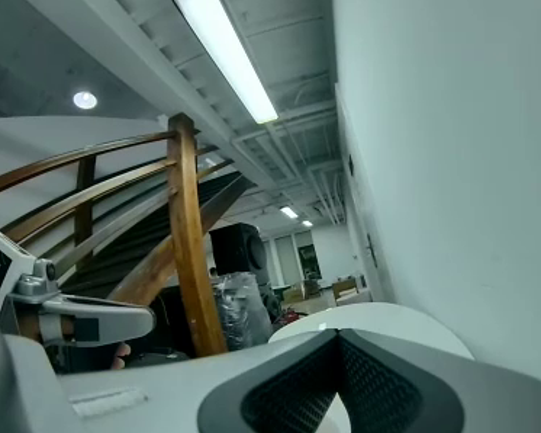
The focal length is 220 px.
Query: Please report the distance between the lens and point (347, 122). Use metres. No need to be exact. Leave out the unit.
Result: 1.25
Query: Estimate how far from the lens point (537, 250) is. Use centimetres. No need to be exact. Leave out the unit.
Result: 12
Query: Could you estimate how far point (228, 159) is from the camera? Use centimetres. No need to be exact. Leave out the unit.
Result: 240
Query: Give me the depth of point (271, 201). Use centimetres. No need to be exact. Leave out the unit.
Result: 391
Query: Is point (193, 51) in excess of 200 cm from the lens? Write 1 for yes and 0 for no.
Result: 0
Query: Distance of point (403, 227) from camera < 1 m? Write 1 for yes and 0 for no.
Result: 1
